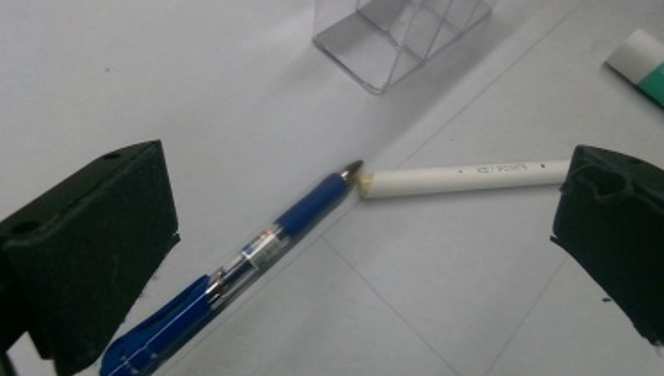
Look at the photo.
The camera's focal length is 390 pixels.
Q1. i need the depth for the surface at (x=344, y=145)
A1. 20.6 cm.

Q2. How much farther from the camera is the surface at (x=349, y=89) than the surface at (x=387, y=373)?
A2. 6.6 cm.

Q3. By what amount is the surface at (x=202, y=59) deeper than the surface at (x=168, y=303)?
A3. 6.7 cm.

Q4. Tell me: the surface at (x=654, y=72) or the white pen near (x=458, y=175), which is nearer the camera?
A4. The white pen near (x=458, y=175).

Q5. Estimate the extra distance from the camera to the blue pen near (x=255, y=246) compared with the surface at (x=604, y=264).
A5. 9.6 cm.

